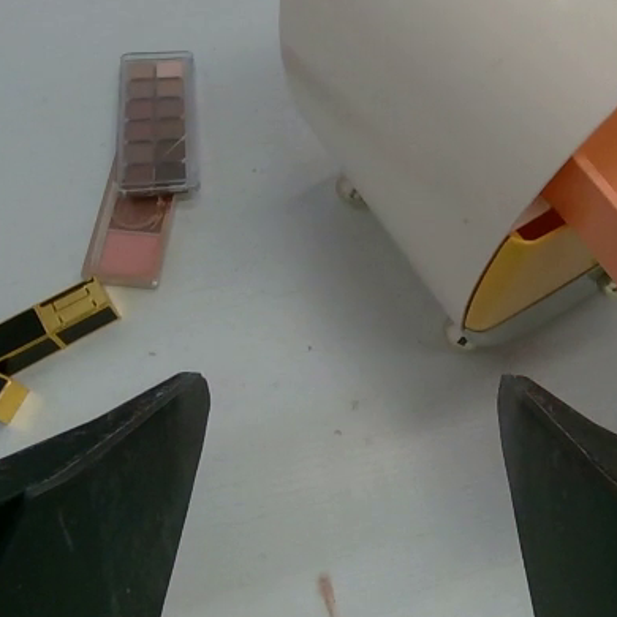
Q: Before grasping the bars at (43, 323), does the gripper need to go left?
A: Yes
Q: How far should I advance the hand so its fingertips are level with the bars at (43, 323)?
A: 13.9 cm
